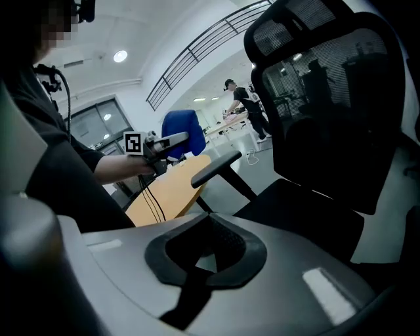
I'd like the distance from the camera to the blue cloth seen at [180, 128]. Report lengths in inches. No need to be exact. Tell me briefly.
The estimated depth of the blue cloth seen at [180, 128] from the camera is 11 in.
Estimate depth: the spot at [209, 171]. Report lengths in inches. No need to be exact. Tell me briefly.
The camera sees the spot at [209, 171] at a depth of 15 in.
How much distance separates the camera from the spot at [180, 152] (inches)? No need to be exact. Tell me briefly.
The spot at [180, 152] lies at roughly 11 in from the camera.
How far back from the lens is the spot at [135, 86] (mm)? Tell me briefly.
The spot at [135, 86] is at a depth of 3424 mm.
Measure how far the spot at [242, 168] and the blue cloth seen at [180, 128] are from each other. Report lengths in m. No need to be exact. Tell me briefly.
The distance from the spot at [242, 168] to the blue cloth seen at [180, 128] is 1.65 m.
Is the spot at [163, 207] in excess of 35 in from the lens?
No
